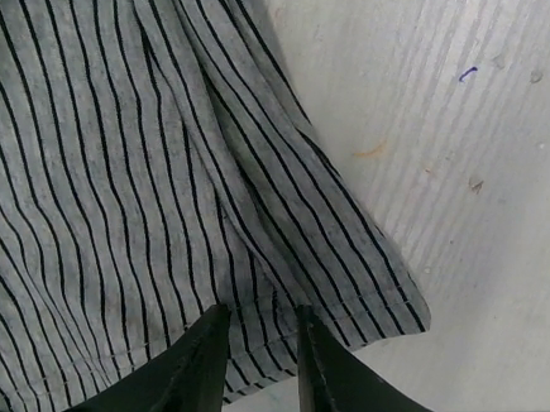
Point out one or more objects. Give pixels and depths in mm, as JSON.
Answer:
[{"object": "grey striped underwear", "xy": [68, 149], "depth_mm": 146}]

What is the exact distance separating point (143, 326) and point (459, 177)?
0.11 meters

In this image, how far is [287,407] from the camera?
0.17m

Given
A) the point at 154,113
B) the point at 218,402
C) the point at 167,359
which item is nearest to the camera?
the point at 167,359

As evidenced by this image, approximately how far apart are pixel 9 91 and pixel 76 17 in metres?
0.03

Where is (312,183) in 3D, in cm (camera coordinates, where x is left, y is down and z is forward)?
(-1.1, -0.6, 14.3)

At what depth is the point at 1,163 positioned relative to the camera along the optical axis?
0.488ft

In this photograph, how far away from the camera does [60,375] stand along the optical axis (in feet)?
0.58

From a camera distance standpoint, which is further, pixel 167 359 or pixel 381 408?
pixel 167 359

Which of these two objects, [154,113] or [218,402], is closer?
[218,402]

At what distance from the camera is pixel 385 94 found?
13.4 cm

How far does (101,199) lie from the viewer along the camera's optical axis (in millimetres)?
151

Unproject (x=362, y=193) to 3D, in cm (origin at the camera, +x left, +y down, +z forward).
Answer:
(-2.5, -0.3, 14.3)

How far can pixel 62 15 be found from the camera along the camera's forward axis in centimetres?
13.2

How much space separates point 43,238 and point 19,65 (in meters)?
0.05

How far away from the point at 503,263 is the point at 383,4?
8.3 cm

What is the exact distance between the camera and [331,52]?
0.13m

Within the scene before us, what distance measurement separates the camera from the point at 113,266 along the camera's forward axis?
0.16 meters
